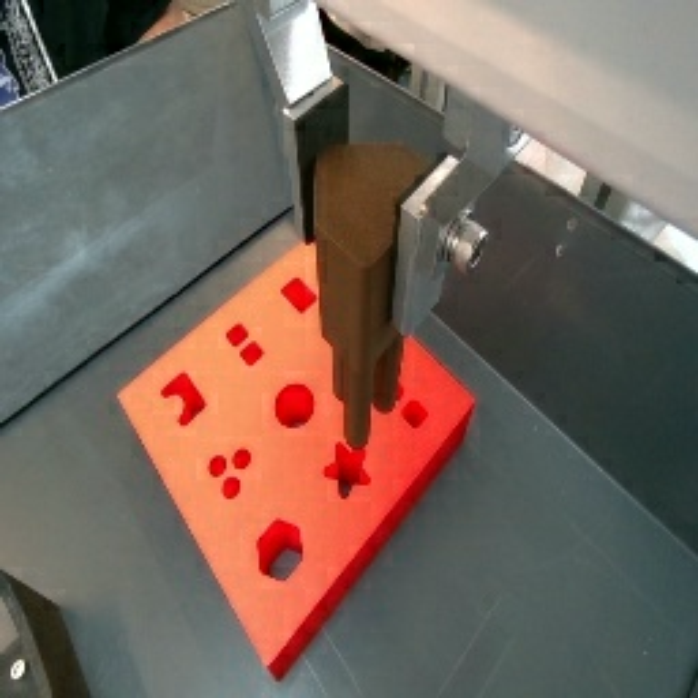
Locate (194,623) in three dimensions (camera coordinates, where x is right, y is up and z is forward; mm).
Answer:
(-118, -166, 339)

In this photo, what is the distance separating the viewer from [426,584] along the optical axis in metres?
0.35

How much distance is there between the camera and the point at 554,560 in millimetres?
353

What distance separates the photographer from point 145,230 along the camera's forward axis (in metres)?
0.49

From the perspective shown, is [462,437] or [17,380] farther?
[17,380]

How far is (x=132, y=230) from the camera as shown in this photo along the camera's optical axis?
484 mm

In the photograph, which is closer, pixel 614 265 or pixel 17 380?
pixel 614 265

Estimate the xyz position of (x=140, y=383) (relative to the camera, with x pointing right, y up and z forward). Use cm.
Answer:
(-18.5, -2.4, 39.0)

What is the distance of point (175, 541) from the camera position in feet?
1.22

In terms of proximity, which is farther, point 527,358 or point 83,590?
point 527,358

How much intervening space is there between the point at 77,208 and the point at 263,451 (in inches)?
12.00

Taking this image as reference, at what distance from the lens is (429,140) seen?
1.308 feet

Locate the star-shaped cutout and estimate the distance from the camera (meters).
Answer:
(350,470), 0.362 meters

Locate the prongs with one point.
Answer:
(355, 410)

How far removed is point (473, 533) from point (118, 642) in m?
0.30

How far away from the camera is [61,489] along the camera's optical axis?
0.40 meters

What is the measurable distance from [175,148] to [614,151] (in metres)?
0.52

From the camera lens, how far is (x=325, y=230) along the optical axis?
0.12 metres

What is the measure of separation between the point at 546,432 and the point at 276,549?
0.873 feet
